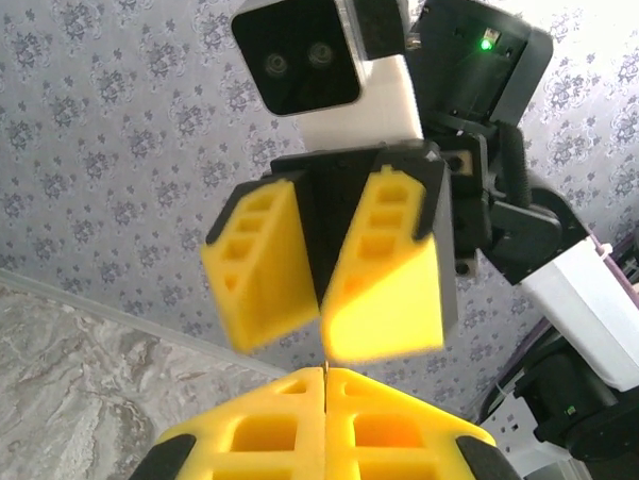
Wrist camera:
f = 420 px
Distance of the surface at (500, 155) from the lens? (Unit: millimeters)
Roughly 231 mm.
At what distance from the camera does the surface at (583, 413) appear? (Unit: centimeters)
The surface at (583, 413) sits about 37 cm away.
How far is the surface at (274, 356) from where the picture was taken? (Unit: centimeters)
83 cm, roughly.
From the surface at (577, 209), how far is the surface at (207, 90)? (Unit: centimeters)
I'd say 59 cm.
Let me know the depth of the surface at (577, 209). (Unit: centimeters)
Somewhere near 65 cm.
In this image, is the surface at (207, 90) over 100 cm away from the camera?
no
